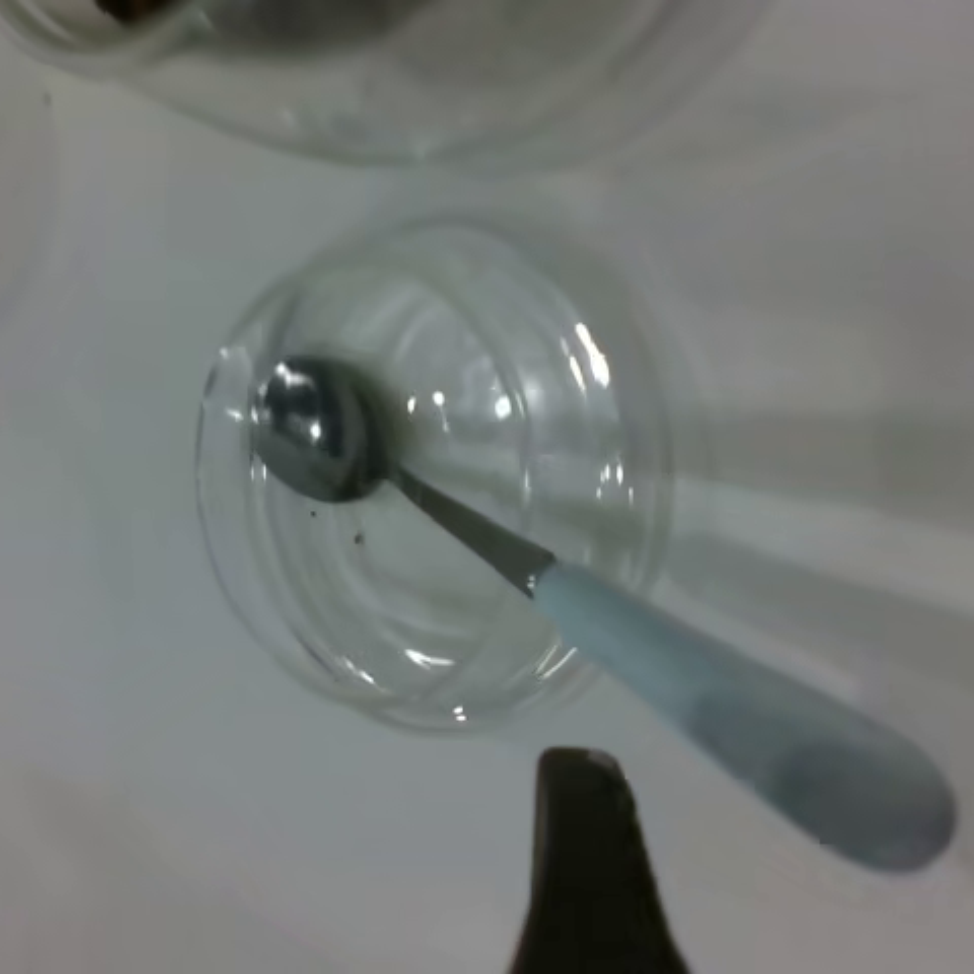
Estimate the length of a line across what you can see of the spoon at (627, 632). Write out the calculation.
True size ≈ 14.1 cm
Opposite edges: (261, 387), (945, 846)
Apparent size = √((945 - 261)² + (846 - 387)²) = 824 px
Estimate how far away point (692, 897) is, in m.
0.191
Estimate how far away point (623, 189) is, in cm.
19.0
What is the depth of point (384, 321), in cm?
22.5
